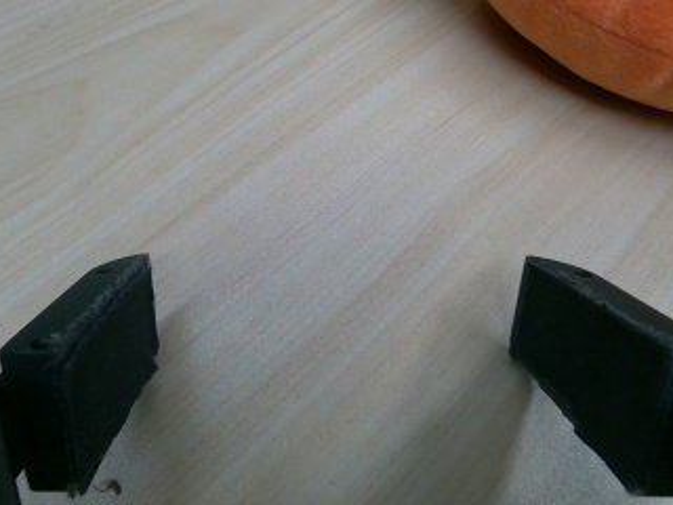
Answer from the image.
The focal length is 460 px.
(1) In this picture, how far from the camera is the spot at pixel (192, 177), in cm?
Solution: approximately 12.5 cm
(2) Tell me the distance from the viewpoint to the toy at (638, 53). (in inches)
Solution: approximately 5.0 in
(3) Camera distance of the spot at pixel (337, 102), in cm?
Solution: approximately 14.3 cm
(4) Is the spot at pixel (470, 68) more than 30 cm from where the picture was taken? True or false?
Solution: false
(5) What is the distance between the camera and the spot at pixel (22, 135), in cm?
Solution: approximately 12.8 cm
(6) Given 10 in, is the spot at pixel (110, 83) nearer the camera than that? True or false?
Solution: true
